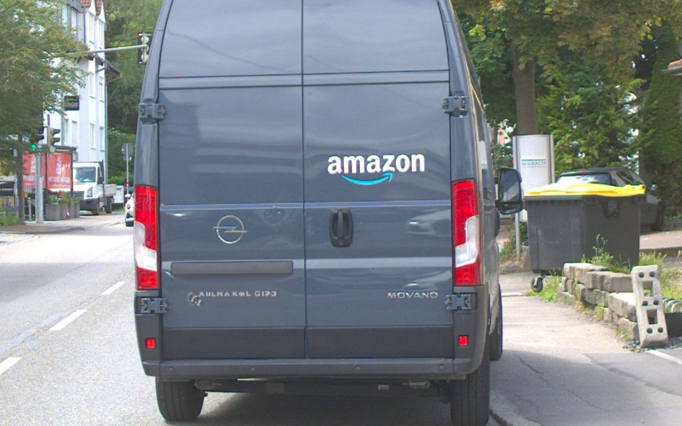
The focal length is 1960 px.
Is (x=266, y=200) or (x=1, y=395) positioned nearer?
(x=266, y=200)

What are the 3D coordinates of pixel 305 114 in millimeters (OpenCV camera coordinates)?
(-195, -550, 10948)

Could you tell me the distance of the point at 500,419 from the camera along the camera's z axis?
11.5m

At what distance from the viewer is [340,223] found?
10.9 meters

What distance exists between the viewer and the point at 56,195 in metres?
67.3

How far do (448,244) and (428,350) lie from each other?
0.59m

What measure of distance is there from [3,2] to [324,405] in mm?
42996

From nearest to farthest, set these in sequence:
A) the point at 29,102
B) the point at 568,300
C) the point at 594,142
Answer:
the point at 568,300
the point at 594,142
the point at 29,102

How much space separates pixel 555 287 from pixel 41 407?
12.3m

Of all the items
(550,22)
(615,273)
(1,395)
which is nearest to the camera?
(1,395)

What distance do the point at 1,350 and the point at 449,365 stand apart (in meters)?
7.45

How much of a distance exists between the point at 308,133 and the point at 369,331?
114cm

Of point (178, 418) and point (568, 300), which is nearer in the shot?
point (178, 418)

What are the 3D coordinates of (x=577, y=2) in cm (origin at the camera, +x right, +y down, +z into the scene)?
(333, -294, 2773)

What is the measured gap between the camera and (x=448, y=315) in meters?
10.9

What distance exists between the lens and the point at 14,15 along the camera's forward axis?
54.9 m

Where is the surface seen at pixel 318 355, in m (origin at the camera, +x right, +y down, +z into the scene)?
(-0.13, 0.79, 10.95)

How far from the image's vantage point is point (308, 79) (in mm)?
10932

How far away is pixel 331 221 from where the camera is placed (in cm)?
1089

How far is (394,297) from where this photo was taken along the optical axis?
10890 mm

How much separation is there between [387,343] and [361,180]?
0.91 m

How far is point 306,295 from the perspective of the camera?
1090cm

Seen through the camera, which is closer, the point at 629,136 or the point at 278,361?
the point at 278,361
